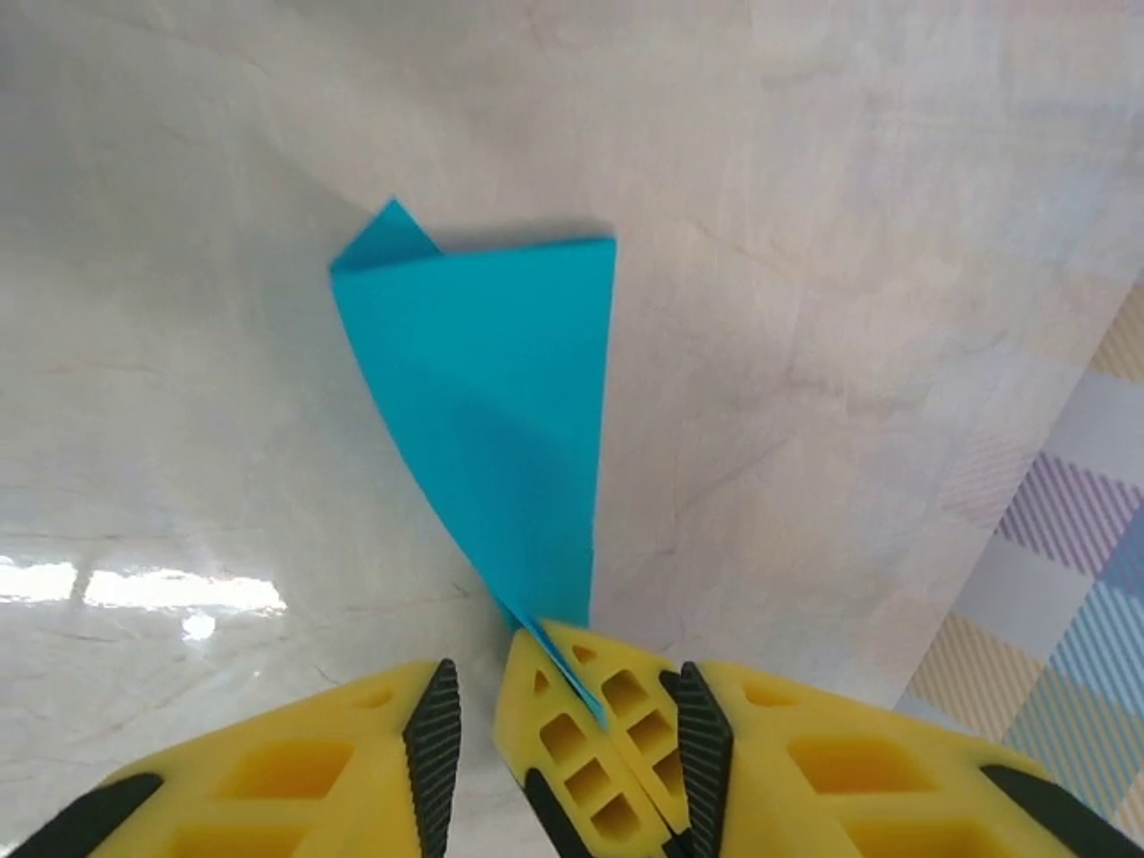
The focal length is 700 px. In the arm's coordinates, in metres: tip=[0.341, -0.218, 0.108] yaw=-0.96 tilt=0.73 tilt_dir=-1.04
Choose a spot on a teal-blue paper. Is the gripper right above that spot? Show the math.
Teal-blue paper: at (478, 347)
Spot straight below the gripper: (289, 444)
Gap right in the picture ~ 0.048 m
Gap up in the picture ~ 0.011 m
Picture right, in the arm's axes = (cos(yaw), sin(yaw)) = (cos(-0.96), sin(-0.96)) = (0.574, -0.819)
Picture up, in the arm's axes = (-sin(yaw), cos(yaw)) = (0.819, 0.574)
Move = gap right * picture right + gap up * picture up = 0.048 * (0.574, -0.819) + 0.011 * (0.819, 0.574) = (0.037, -0.033) m
New position = tip + move = (0.341, -0.218) + (0.037, -0.033) = (0.378, -0.251) m
Length of the move = sqrt(0.037**2 + (-0.033)**2) = 0.050 m
Lined up (within 0.02 m)? 0.050 >= 0.02, so no
